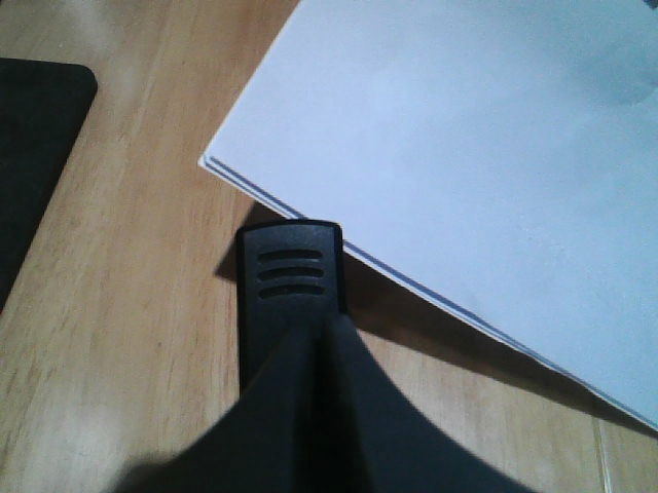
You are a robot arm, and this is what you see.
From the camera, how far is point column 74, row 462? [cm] It's roughly 21.0 centimetres from the lens.
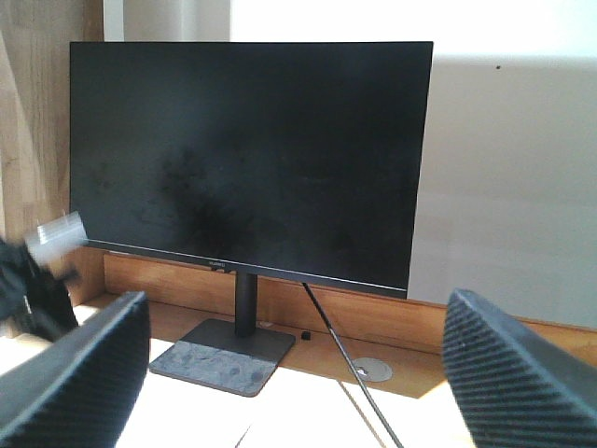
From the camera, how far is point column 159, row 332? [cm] It's roughly 80.3 centimetres from the lens.
